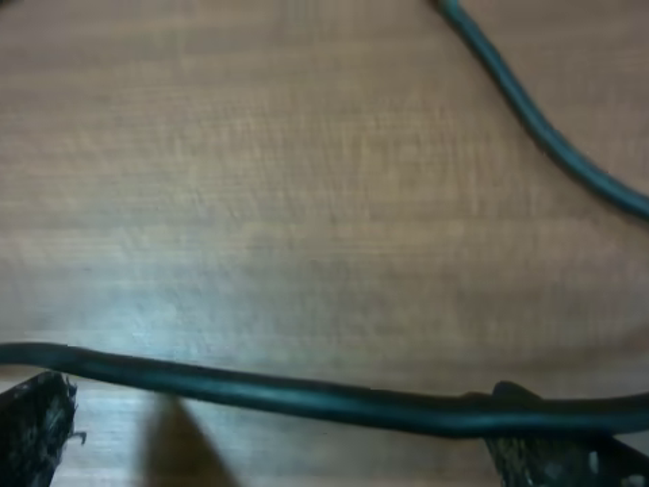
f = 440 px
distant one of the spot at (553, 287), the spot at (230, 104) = the spot at (230, 104)
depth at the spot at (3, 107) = 17.2 centimetres
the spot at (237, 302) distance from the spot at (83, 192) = 7.4 centimetres
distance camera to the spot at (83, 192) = 15.2 centimetres
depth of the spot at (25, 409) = 7.4 centimetres
